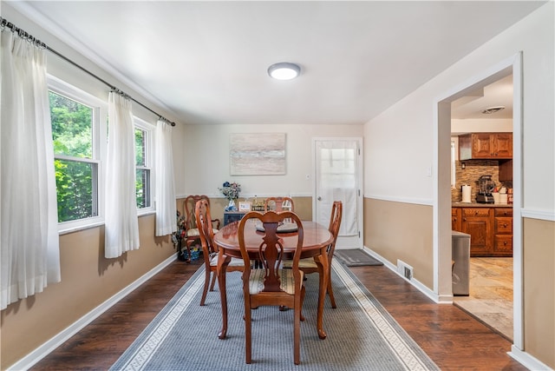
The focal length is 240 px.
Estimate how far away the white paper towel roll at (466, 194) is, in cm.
443.4
